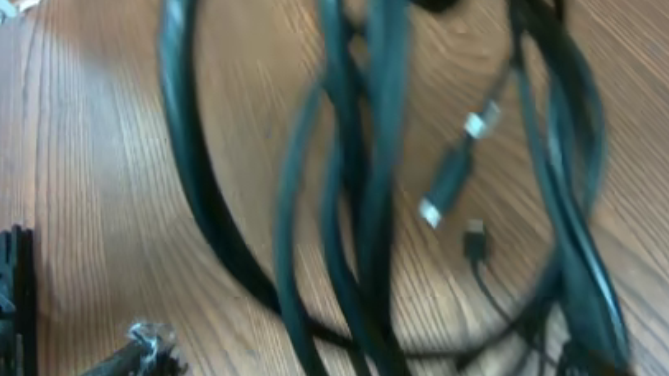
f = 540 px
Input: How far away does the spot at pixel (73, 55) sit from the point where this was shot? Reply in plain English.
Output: Roughly 28.0 inches.
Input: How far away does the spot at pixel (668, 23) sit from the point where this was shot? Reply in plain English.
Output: Roughly 16.0 inches.
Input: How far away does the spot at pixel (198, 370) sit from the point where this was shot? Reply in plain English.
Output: Roughly 17.3 inches.
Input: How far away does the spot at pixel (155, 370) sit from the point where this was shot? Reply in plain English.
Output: Roughly 3.5 inches.
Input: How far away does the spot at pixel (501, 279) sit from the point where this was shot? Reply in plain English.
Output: Roughly 14.7 inches.
